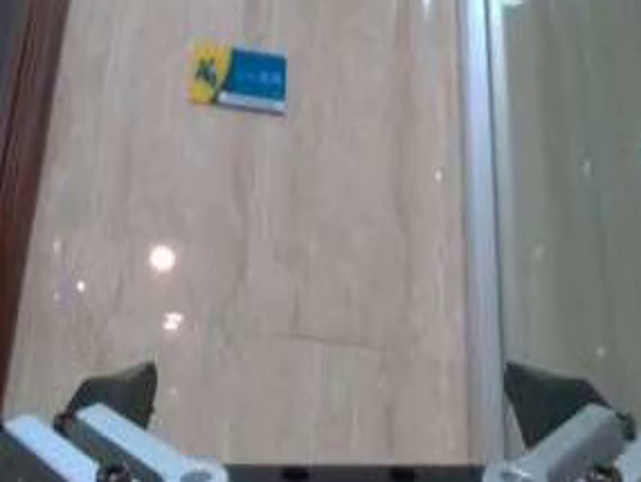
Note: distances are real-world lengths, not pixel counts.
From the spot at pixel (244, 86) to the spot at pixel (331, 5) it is 16.4 centimeters.
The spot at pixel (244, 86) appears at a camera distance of 99.0 centimeters.
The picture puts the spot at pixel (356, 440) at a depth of 91.1 centimeters.
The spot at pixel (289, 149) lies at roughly 98.2 centimeters from the camera.
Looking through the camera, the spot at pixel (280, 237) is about 95.1 centimeters away.
